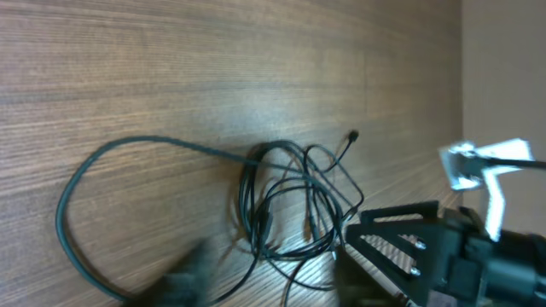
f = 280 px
Does the surface at (231, 231) appear closer to the camera than the surface at (384, 53) in this picture?
Options: Yes | No
Yes
I'm trying to tell which is farther from the camera, the surface at (18, 172) or the surface at (448, 225).
Options: the surface at (18, 172) | the surface at (448, 225)
the surface at (448, 225)
The surface at (289, 269) is how far from the camera?
Options: 91.5 cm | 32.2 cm | 54.3 cm
32.2 cm
does the surface at (21, 274) exceed 10 cm in distance from the camera
Options: No | Yes
Yes
Can you estimate how far the surface at (100, 99) is from the surface at (18, 172)?
Options: 6.6 cm | 19.3 cm | 11.3 cm
6.6 cm
Depth of the surface at (100, 99) from the viewer?
Options: 11.5 cm | 19.3 cm
19.3 cm
If you measured straight from the surface at (384, 53) to the surface at (21, 274) with a ruler, what would you get?
Options: 74.7 cm | 174.1 cm | 48.9 cm | 114.0 cm
48.9 cm
